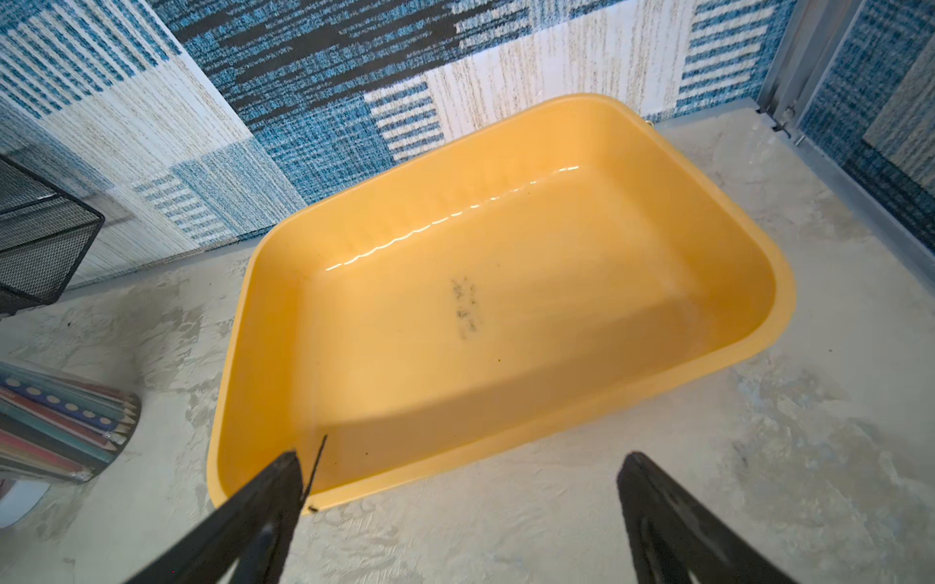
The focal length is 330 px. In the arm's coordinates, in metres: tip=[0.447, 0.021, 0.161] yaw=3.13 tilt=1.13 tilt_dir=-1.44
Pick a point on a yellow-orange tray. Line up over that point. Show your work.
Yellow-orange tray: pixel (506, 353)
Where the gripper would land: (530, 520)
Gap right in the picture ≈ -0.006 m
Gap up in the picture ≈ 0.105 m
Picture right, in the arm's axes = (cos(yaw), sin(yaw)) = (cos(3.13), sin(3.13)) = (-1.000, 0.012)
Picture up, in the arm's axes = (-sin(yaw), cos(yaw)) = (-0.012, -1.000)
Move = gap right × picture right + gap up × picture up = -0.006 × (-1.000, 0.012) + 0.105 × (-0.012, -1.000) = (0.005, -0.105) m
New position = tip + move = (0.447, 0.021) + (0.005, -0.105) = (0.452, -0.084) m
Distance to move = √(0.005² + (-0.105)²) = 0.105 m
Lined up already (within 0.02 m)? 0.105 ≥ 0.02, so no
